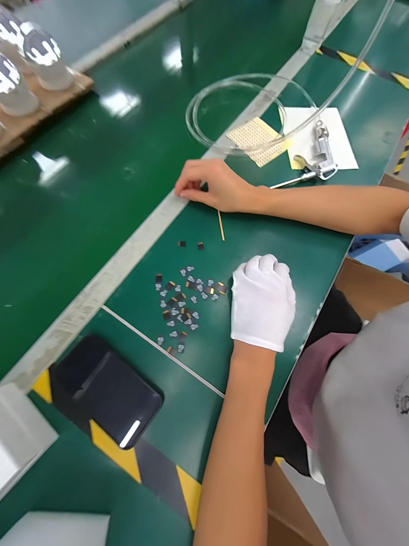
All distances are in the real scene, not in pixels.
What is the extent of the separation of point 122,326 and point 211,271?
16.6 cm

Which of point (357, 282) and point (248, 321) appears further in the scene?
point (357, 282)

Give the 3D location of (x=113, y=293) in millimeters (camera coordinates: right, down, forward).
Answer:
(-149, 33, 303)

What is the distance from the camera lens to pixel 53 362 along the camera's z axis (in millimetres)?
270

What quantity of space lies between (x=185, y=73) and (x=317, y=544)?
5.478 feet

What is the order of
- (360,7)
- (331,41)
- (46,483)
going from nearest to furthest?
(46,483) < (360,7) < (331,41)

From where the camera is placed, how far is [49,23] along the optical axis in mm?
813

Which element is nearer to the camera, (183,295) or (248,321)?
(248,321)

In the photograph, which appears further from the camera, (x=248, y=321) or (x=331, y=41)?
(x=331, y=41)

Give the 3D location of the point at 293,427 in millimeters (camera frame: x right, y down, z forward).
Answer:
(202, 350, 419)

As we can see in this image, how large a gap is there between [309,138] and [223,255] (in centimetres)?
36.2

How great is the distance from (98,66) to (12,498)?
34.57 inches

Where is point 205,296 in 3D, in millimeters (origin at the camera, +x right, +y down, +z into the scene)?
(1, 39, 307)

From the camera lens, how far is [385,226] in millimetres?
313

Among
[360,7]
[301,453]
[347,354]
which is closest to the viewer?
[347,354]

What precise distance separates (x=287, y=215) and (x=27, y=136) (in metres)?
0.557

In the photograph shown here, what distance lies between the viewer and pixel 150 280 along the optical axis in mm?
310

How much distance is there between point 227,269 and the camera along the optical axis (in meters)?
0.322

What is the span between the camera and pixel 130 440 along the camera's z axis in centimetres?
23.8

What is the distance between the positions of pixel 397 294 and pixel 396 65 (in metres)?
1.305

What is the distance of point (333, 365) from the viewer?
13.83 inches

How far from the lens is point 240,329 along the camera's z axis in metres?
0.260

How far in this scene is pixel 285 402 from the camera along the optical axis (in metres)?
0.443
